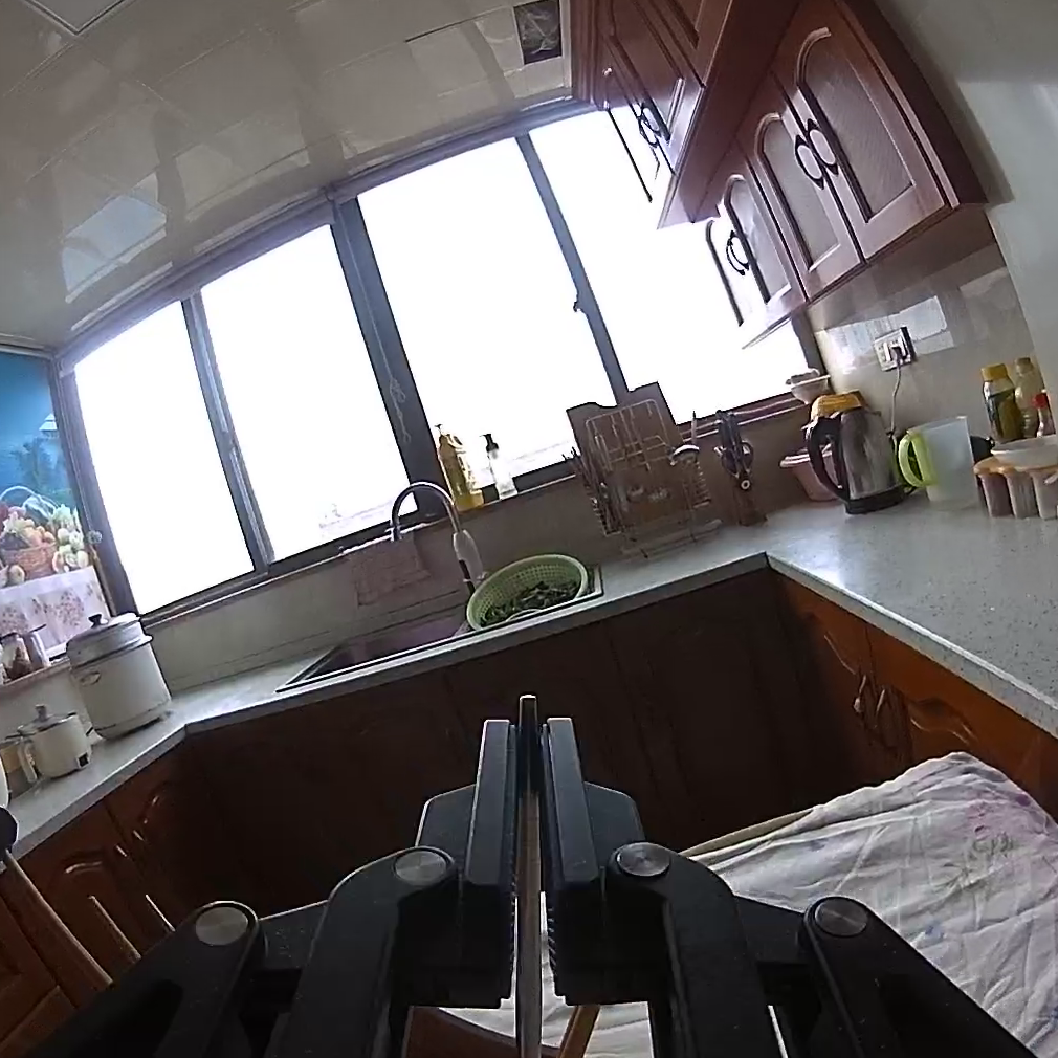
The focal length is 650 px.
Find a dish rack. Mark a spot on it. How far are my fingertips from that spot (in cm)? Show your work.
Where the fingertips would meet: pixel (524, 748), depth ≈ 12.9 cm
Dish rack: pixel (642, 478), depth ≈ 161.5 cm
Forward = object depth − fingertip depth = 161.5 − 12.9 = 148.6 cm
Right of the fingertips ≈ 31.3 cm
Down from the fingertips ≈ -27.1 cm
Straight-line distance = √(forward² + right² + down²) = √(148.6² + 31.3² + (-27.1)²) = 154.3 cm
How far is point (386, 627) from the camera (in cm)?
189.9
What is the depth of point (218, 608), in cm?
201.8
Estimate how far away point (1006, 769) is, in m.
0.47
